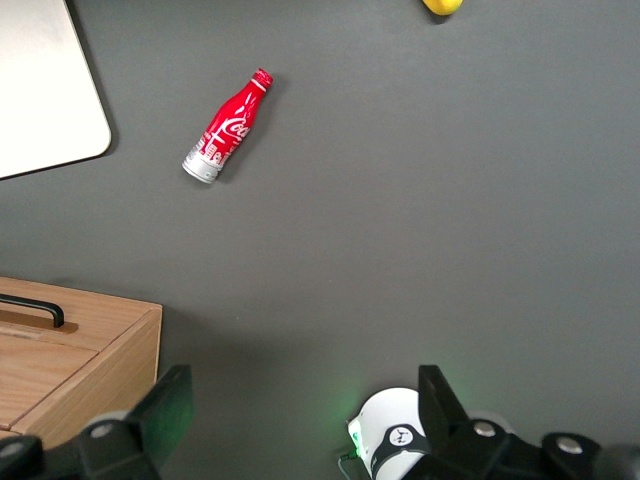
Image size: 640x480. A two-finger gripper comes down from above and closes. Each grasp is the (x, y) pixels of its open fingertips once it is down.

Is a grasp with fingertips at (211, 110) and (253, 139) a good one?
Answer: Yes

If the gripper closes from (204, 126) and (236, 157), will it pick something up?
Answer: Yes

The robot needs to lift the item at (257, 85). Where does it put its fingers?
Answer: [[213, 110], [252, 139]]

